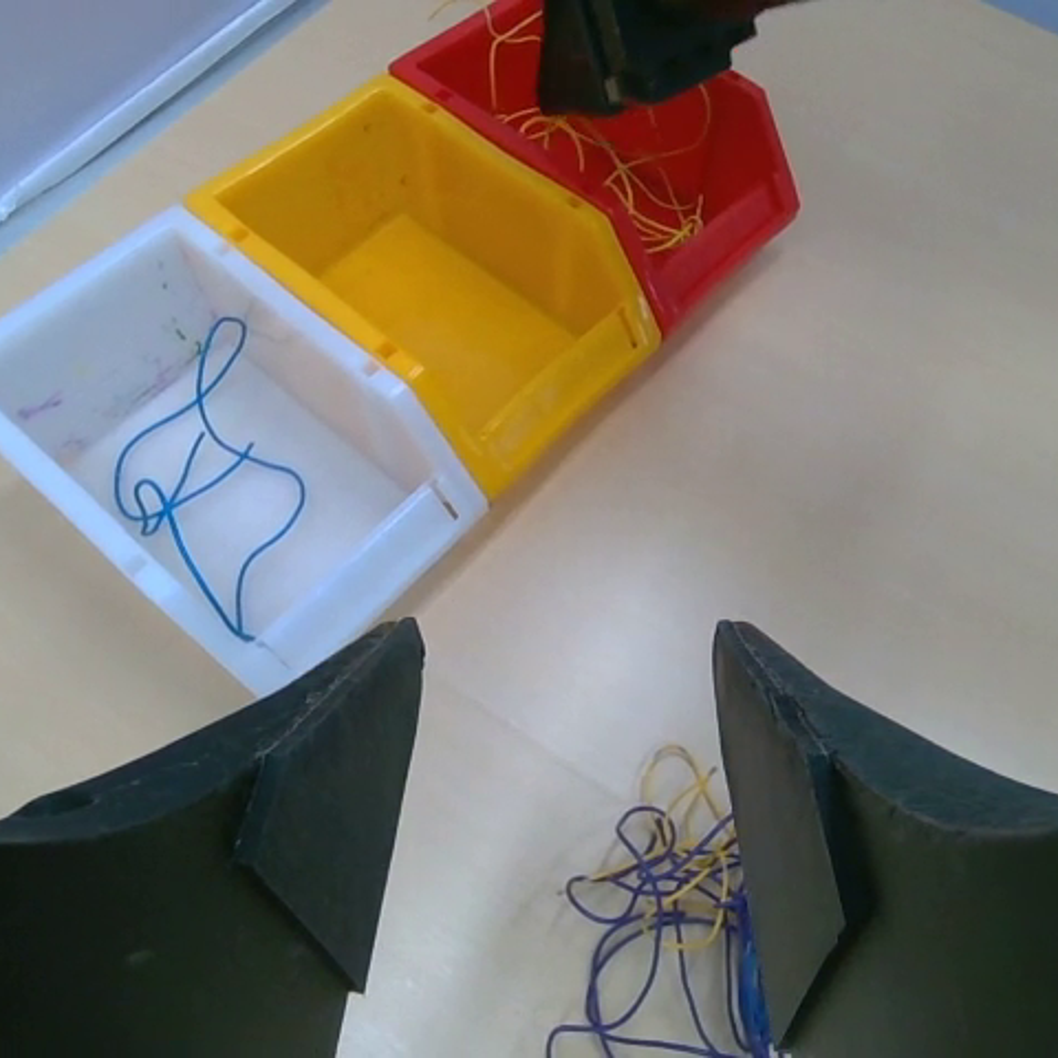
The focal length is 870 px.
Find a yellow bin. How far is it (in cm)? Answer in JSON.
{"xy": [477, 276], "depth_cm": 45.2}
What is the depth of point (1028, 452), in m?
0.436
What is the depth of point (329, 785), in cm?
9.9
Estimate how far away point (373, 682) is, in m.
0.119
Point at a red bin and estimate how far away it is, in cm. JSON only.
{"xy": [688, 175], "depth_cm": 47.3}
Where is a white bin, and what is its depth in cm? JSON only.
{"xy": [95, 358], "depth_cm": 36.6}
